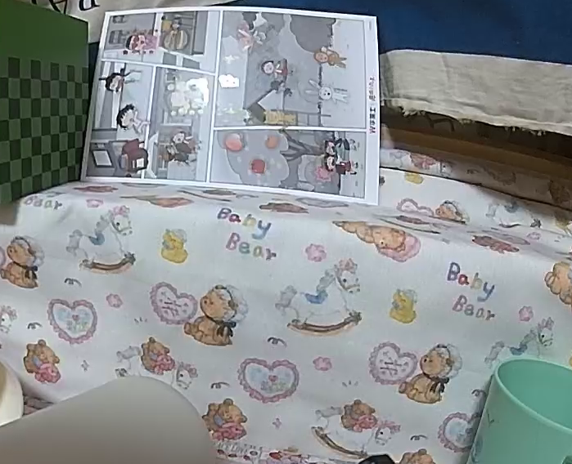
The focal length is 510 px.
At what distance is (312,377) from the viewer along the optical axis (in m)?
0.287

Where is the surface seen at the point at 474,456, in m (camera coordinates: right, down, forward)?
(0.113, 0.116, 0.248)

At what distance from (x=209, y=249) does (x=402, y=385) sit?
0.450 feet

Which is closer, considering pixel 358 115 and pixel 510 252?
pixel 510 252

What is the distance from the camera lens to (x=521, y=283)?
0.880ft

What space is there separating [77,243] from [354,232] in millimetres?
164

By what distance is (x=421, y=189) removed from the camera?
37.6 centimetres

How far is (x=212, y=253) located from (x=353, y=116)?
172 mm

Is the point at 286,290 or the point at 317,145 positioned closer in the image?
the point at 286,290

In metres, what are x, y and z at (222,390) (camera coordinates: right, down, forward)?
(-0.037, 0.097, 0.295)

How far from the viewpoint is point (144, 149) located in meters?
0.370

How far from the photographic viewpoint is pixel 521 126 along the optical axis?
0.991ft

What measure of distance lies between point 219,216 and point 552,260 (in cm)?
20.2

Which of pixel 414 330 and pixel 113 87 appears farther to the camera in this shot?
pixel 113 87

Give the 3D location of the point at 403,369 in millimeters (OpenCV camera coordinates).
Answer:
(71, 76, 280)

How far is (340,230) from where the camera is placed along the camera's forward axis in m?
0.276

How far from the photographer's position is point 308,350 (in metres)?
0.282

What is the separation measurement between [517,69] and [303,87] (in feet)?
0.539

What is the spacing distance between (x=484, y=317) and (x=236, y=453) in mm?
172

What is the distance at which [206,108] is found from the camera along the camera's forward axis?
374 millimetres

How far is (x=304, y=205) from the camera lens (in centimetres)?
33.0
